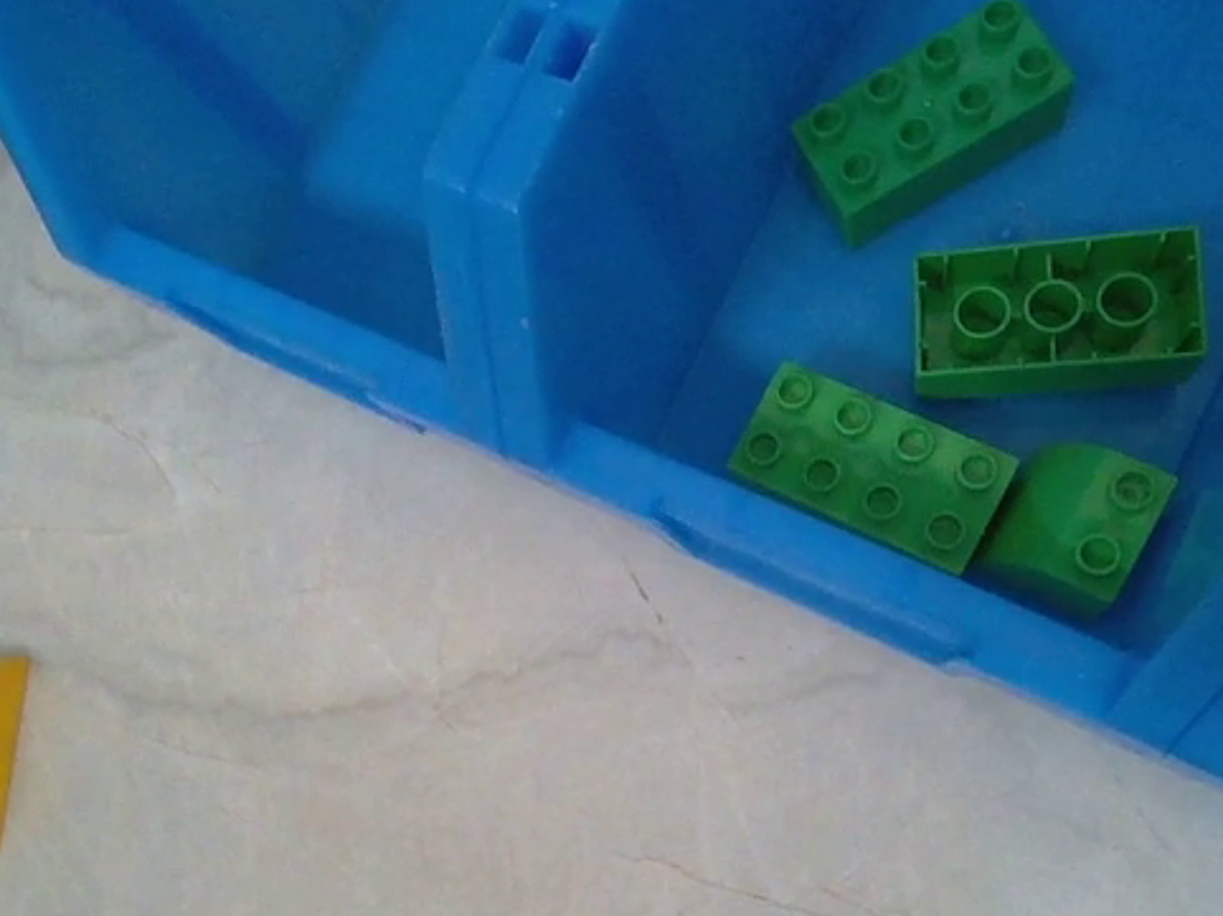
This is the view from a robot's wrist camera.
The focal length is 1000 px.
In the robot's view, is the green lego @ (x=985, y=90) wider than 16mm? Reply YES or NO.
YES
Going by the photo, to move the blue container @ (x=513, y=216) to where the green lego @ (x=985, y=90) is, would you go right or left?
right
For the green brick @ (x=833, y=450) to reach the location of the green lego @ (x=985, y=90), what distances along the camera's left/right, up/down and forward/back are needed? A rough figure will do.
right: 39mm, up: 90mm, forward: 1mm
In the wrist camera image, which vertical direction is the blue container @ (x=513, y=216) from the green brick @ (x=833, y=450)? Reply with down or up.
up
